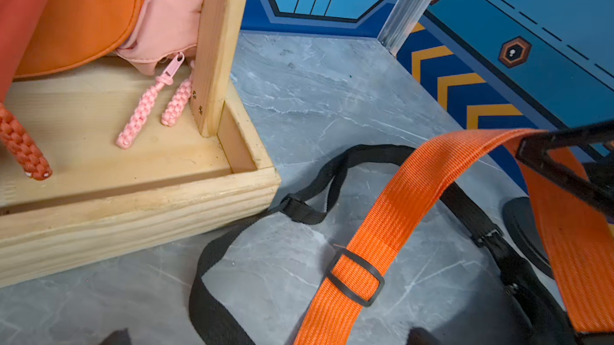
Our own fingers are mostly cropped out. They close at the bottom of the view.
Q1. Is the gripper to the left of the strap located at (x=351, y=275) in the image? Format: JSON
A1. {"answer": true}

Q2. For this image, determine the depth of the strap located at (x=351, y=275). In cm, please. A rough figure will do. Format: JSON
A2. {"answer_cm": 25}

